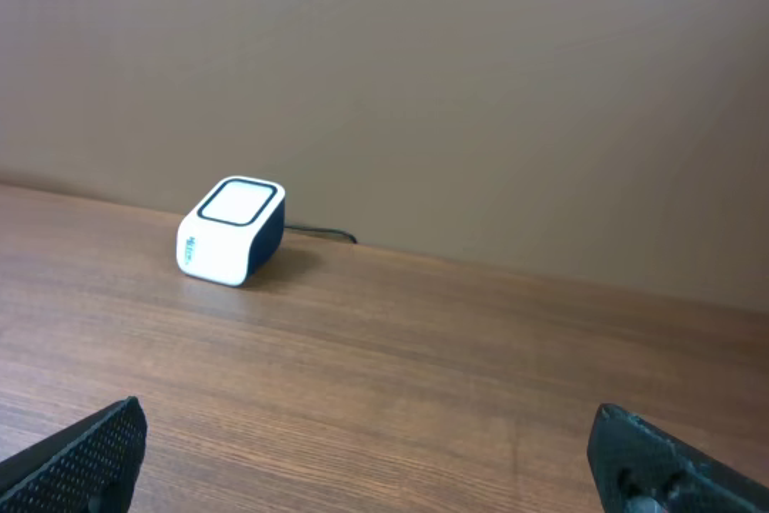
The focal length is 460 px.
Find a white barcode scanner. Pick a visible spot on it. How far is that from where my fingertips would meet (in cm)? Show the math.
Where the fingertips would meet: at (366, 424), depth ≈ 9.5 cm
White barcode scanner: at (231, 230), depth ≈ 49.5 cm
Ahead = object depth - fingertip depth = 49.5 - 9.5 = 40.0 cm
Right of the fingertips ≈ -14.5 cm
Down from the fingertips ≈ -6.1 cm
Straight-line distance = sqrt(ahead^2 + right^2 + down^2) = sqrt(40.0^2 + (-14.5)^2 + (-6.1)^2) = 43.0 cm
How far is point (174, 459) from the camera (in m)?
0.299
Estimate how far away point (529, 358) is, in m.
0.444
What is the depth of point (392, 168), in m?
0.602
